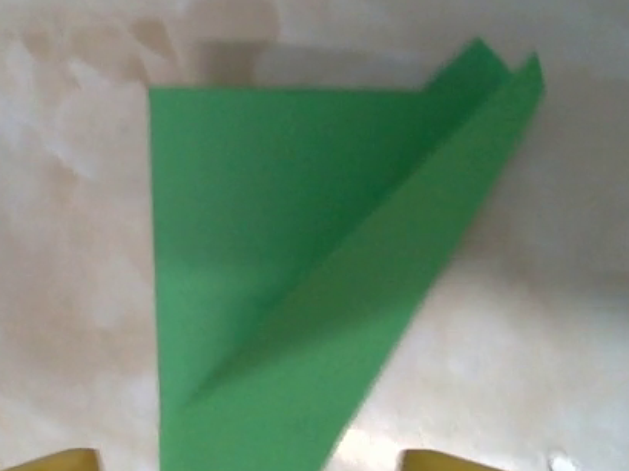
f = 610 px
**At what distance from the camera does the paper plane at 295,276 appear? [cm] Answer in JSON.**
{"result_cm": 13.4}

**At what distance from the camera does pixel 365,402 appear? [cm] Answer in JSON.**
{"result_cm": 15.0}

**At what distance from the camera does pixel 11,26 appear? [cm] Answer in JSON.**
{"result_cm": 16.4}

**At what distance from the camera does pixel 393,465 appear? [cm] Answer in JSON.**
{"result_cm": 15.0}

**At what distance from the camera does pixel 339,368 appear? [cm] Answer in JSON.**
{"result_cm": 13.7}

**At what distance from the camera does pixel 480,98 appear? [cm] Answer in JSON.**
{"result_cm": 13.3}

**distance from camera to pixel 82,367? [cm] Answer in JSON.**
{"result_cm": 17.3}

